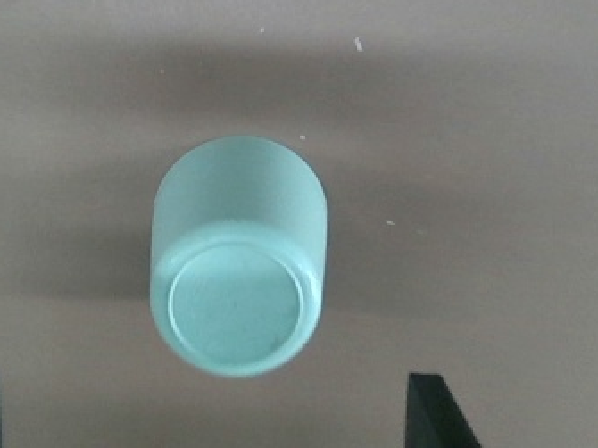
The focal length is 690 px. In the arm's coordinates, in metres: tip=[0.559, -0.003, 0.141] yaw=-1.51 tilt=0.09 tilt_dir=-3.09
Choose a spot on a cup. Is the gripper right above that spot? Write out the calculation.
Cup: at (240, 257)
Spot straight below the gripper: (220, 287)
Error right in the image ≈ 0.006 m
Error up in the image ≈ 0.011 m
Image right, in the arm's axes = (cos(yaw), sin(yaw)) = (cos(-1.51), sin(-1.51)) = (0.061, -0.998)
Image up, in the arm's axes = (-sin(yaw), cos(yaw)) = (0.998, 0.061)
Move = error right × image right + error up × image up = 0.006 × (0.061, -0.998) + 0.011 × (0.998, 0.061) = (0.011, -0.005) m
Goal = tip + move = (0.559, -0.003) + (0.011, -0.005) = (0.570, -0.008) m
Distance to move = √(0.011² + (-0.005)²) = 0.012 m
Lined up (within 0.02 m)? 0.012 < 0.02, so yes
